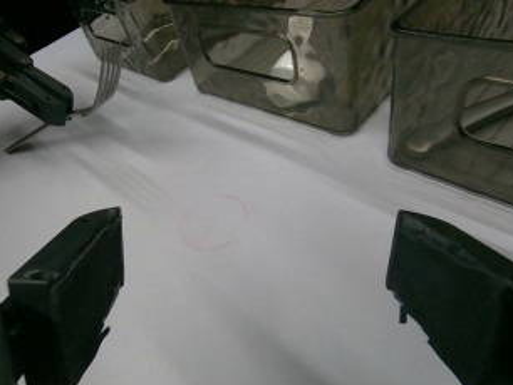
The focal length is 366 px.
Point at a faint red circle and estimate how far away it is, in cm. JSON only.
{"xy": [216, 221], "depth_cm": 20.8}
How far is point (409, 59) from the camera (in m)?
0.154
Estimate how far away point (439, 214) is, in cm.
17.0
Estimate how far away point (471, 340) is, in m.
0.069
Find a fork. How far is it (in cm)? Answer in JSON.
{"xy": [103, 79], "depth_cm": 37.9}
